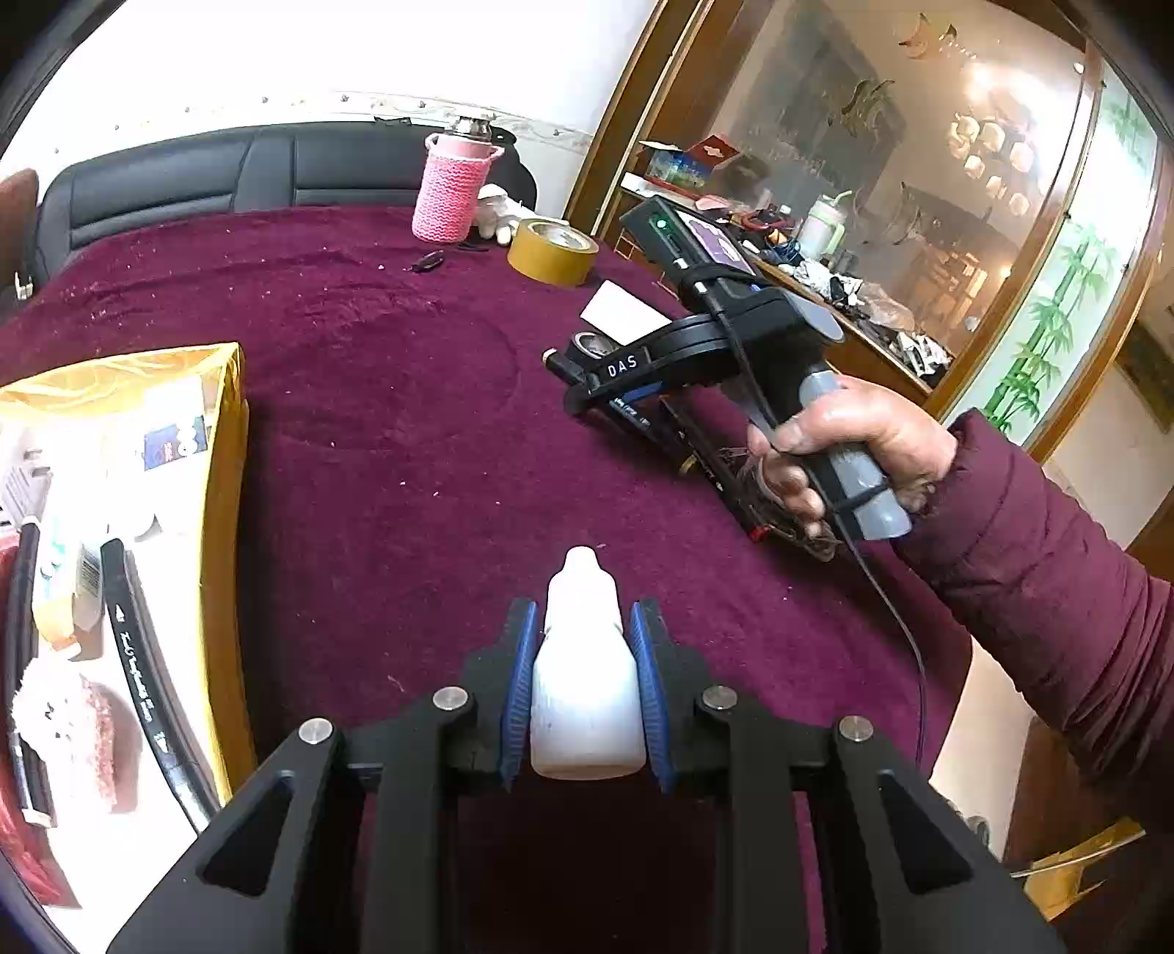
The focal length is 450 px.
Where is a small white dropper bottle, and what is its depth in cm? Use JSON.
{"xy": [585, 710], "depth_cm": 8.6}
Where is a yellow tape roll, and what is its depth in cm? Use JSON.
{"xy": [552, 253], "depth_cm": 48.1}
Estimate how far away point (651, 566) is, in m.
0.245
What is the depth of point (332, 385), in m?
0.254
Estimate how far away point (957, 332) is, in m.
0.772
